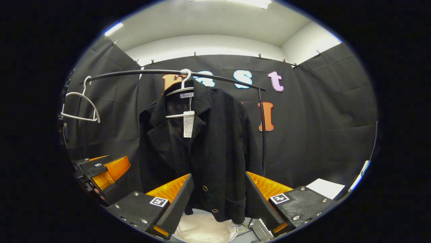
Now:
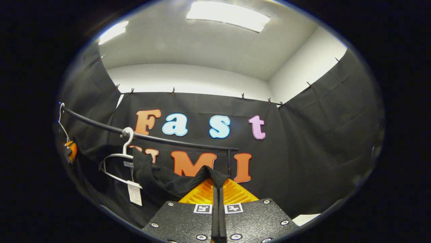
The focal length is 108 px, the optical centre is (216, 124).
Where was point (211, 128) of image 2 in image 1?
[236, 80]
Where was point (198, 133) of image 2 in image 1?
[224, 85]
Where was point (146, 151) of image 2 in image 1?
hidden
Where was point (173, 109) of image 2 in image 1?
[198, 68]
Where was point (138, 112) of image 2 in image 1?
[164, 76]
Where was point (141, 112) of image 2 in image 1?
[168, 75]
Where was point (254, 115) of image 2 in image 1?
[272, 71]
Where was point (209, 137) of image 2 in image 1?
[235, 87]
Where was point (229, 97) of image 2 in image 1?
[247, 56]
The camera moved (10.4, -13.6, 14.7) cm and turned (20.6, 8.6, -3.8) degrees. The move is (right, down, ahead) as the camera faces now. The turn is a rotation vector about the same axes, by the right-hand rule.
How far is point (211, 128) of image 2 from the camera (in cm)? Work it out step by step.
Same point in image 1: (236, 80)
Lens distortion: too large to triangulate
Estimated depth ≈ 97.0 cm
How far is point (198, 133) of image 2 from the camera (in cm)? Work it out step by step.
Same point in image 1: (224, 85)
Lens distortion: too large to triangulate
Estimated depth ≈ 93.9 cm
